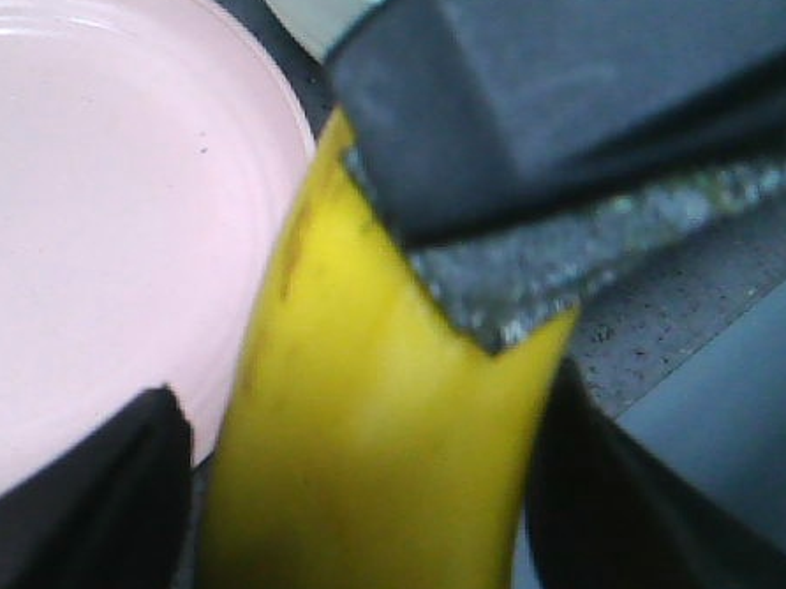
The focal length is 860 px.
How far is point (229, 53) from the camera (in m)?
0.286
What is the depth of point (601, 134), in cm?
8.1
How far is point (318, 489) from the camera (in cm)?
9.7
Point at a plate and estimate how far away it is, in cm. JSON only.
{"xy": [62, 152], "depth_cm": 27.6}
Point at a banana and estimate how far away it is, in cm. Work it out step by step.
Location: (355, 544)
Edge pixels: (230, 410), (528, 454)
Apparent size = √((528 - 230)² + (454 - 410)²) = 301 px
True size ≈ 3.6 cm
Distance = focal length · true size / apparent size = 860 · 3.6 / 301 = 10.3 cm
